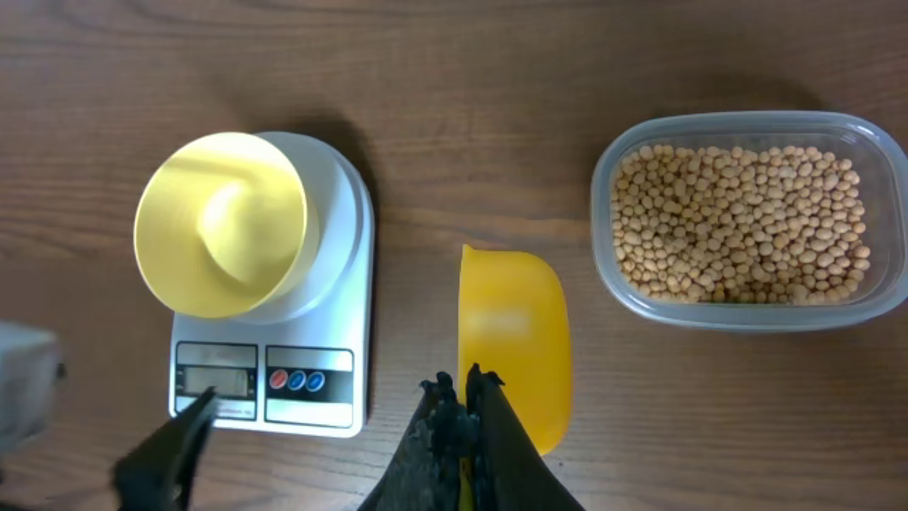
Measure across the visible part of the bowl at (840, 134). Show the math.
True size ≈ 12.1 cm
Opposite edges: (749, 112), (749, 331)
Size in pixels = 331 − 112 = 219 px
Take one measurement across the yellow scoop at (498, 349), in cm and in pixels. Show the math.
True size ≈ 2.8 cm
Opposite edges: (458, 349), (569, 349)
Size in pixels = 569 − 458 = 111 px
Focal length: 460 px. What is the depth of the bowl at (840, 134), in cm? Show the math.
Distance from the camera = focal length × true size ÷ size in pixels = 460 × 12.1 ÷ 219 = 25.4 cm
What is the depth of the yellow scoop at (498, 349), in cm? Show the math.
Distance from the camera = focal length × true size ÷ size in pixels = 460 × 2.8 ÷ 111 = 11.6 cm
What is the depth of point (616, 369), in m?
0.313
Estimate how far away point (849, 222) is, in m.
0.258
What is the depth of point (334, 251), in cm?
31.9
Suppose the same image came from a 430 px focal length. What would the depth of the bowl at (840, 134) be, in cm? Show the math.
Distance from the camera = focal length × true size ÷ size in pixels = 430 × 12.1 ÷ 219 = 23.8 cm
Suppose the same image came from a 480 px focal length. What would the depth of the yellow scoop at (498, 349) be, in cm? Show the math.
Distance from the camera = focal length × true size ÷ size in pixels = 480 × 2.8 ÷ 111 = 12.1 cm
